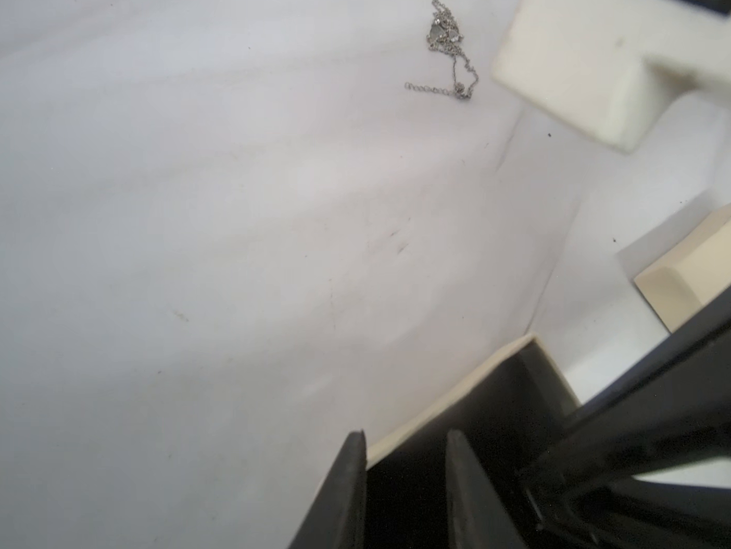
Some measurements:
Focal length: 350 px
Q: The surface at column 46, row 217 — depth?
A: 15.2 cm
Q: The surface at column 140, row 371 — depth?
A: 13.6 cm
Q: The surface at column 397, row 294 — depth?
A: 15.3 cm
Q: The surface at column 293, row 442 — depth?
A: 13.2 cm
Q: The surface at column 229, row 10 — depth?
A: 19.8 cm
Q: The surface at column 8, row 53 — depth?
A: 17.5 cm
